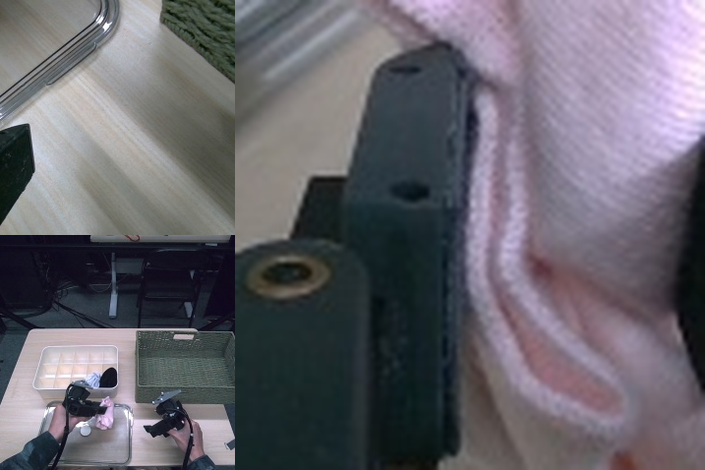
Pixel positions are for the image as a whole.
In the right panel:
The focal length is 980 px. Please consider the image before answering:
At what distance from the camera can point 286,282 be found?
70 mm

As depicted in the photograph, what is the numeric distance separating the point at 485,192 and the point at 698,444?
0.114 feet

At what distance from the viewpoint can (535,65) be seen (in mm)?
93

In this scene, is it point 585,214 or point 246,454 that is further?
point 585,214

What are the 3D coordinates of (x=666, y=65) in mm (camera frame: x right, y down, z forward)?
(18, -15, 87)

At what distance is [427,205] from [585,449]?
0.138ft

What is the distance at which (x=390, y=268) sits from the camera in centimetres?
7.6

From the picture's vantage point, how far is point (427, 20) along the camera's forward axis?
0.318 ft

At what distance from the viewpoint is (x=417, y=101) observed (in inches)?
3.48

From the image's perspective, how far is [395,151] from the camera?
0.081 meters

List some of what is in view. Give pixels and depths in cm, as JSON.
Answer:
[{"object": "bunched sock", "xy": [603, 110], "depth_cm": 9.0}]

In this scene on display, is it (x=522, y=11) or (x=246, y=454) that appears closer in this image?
(x=246, y=454)

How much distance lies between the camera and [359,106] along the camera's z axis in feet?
0.582

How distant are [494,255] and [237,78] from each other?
8.7 centimetres

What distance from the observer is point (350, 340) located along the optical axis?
2.50 inches

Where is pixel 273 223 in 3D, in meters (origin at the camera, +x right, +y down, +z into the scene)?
(-0.033, -0.002, 0.167)

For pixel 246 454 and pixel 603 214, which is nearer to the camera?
pixel 246 454
